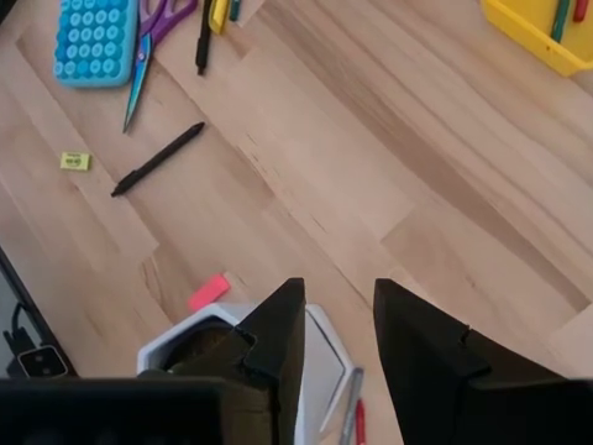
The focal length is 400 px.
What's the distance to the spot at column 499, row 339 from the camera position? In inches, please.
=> The distance between the lens and the spot at column 499, row 339 is 13 inches.
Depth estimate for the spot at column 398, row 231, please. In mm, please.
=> The spot at column 398, row 231 lies at roughly 366 millimeters from the camera.
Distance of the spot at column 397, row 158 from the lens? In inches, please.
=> The depth of the spot at column 397, row 158 is 15 inches.
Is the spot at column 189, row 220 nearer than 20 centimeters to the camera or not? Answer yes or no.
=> no
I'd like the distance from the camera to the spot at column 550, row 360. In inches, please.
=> The range from the camera to the spot at column 550, row 360 is 13 inches.
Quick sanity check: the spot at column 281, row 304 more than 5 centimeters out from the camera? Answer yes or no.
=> yes
